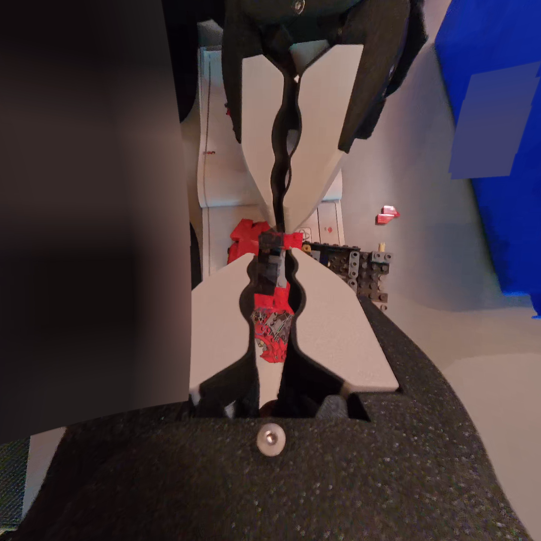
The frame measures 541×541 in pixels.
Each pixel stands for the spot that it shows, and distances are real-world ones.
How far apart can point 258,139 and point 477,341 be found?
22.3 cm

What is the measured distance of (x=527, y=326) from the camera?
7.46 inches

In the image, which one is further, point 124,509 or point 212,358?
point 212,358

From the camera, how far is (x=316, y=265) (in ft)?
0.366

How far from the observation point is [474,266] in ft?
0.662

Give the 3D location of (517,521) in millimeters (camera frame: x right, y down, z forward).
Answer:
(44, 44, 41)

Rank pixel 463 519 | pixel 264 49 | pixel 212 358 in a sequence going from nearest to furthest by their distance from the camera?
1. pixel 463 519
2. pixel 212 358
3. pixel 264 49

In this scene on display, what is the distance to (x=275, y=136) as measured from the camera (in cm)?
13.6

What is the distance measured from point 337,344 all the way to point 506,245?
19.5 centimetres

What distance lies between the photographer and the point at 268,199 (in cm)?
14.4

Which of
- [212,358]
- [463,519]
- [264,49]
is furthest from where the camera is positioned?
[264,49]

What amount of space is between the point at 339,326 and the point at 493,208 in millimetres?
202

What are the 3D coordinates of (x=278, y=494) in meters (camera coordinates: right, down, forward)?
(0.001, 0.039, 0.042)

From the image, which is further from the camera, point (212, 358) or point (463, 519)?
point (212, 358)

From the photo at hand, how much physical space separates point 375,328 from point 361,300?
0.015 metres

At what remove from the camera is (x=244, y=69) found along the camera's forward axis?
13.1 cm

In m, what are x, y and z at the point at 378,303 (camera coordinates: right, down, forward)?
(0.083, 0.026, 0.185)

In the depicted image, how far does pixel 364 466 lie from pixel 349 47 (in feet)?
0.489

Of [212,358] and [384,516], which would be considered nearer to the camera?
[384,516]

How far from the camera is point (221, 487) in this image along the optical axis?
0.043m

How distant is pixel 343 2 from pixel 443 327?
21.4 centimetres

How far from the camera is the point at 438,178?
0.219 metres

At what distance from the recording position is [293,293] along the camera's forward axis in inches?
4.02
